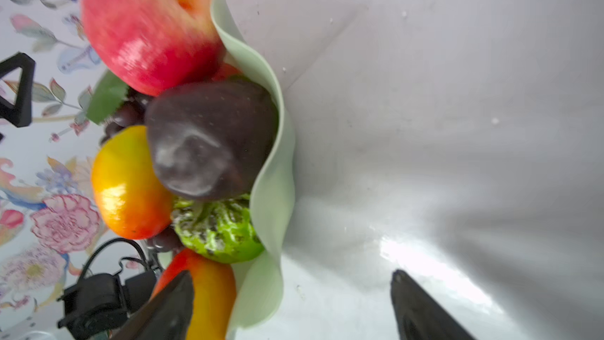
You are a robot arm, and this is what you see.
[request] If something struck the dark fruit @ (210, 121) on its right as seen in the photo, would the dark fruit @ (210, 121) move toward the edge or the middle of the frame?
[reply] the edge
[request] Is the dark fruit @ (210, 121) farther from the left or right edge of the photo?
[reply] right
